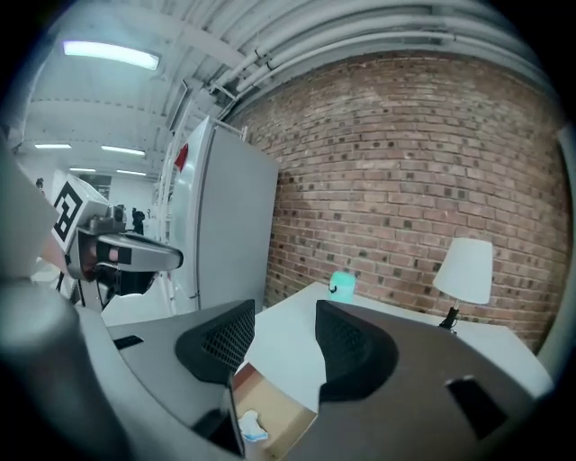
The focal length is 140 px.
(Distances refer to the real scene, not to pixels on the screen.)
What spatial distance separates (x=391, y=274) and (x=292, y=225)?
0.635m

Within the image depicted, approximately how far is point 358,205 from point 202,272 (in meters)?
0.843

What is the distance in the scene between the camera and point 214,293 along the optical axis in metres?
0.628

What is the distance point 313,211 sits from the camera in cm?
81.2

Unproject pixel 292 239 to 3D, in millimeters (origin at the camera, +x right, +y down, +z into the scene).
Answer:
(37, 43, 903)

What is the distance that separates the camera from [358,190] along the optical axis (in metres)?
0.655

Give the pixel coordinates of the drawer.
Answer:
(281, 407)

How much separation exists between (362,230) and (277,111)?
1.229 m

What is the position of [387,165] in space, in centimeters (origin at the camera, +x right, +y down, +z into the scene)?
(51.2, -34.3, 55.9)

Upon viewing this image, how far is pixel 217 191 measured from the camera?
1.905ft

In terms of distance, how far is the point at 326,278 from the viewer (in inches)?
29.79

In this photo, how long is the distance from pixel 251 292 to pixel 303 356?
0.635 meters

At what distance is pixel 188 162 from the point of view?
0.529m

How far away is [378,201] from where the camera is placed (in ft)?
1.960

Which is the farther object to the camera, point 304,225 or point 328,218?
point 304,225

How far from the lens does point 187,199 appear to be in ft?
1.642

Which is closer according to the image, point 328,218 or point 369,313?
point 369,313

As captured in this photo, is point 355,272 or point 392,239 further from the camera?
point 355,272
